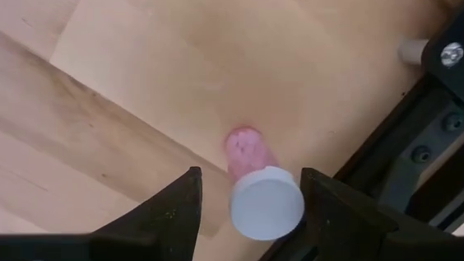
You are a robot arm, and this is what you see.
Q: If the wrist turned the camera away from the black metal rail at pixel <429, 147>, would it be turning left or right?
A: Left.
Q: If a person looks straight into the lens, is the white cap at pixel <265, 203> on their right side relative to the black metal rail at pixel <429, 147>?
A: Yes.
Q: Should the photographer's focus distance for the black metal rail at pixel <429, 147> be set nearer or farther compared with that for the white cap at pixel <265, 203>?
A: Farther.
